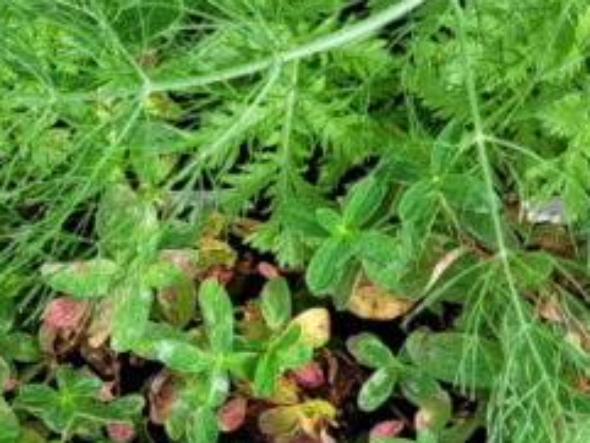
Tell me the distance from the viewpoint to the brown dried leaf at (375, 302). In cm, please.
approximately 45.8cm
